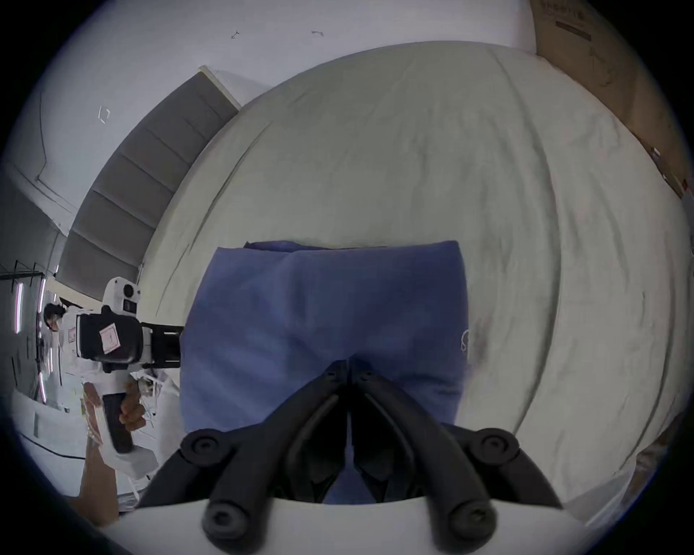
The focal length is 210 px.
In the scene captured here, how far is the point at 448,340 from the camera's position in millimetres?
112

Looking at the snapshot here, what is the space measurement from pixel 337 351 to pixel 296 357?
0.036m

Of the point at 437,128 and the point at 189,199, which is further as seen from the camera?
the point at 189,199

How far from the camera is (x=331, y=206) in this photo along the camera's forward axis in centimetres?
18.9

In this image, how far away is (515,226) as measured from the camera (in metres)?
0.117

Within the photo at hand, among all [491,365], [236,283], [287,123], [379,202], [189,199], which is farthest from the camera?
[189,199]

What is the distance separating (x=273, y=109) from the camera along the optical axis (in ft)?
1.408

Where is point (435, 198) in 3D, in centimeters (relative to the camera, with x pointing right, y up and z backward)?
(7.2, 6.5, -15.0)

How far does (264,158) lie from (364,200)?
0.780ft

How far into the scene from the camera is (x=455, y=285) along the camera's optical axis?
0.121 meters

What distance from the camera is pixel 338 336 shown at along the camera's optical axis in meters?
0.137

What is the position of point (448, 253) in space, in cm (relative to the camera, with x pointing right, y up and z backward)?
(6.9, 1.6, -12.9)

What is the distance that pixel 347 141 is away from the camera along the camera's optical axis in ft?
0.725

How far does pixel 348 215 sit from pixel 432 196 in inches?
2.94

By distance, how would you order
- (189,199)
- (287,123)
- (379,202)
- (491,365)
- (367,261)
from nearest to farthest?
1. (491,365)
2. (367,261)
3. (379,202)
4. (287,123)
5. (189,199)

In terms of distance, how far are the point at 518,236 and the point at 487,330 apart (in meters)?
0.074

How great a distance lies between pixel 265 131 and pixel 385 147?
1.103 feet

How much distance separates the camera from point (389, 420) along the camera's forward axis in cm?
6.0

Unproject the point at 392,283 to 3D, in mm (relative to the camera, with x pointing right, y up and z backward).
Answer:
(30, -4, -134)

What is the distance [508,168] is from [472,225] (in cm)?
8.3

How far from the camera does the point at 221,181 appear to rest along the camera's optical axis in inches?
13.58

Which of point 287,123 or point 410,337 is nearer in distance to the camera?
point 410,337

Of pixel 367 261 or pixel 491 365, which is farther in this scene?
pixel 367 261
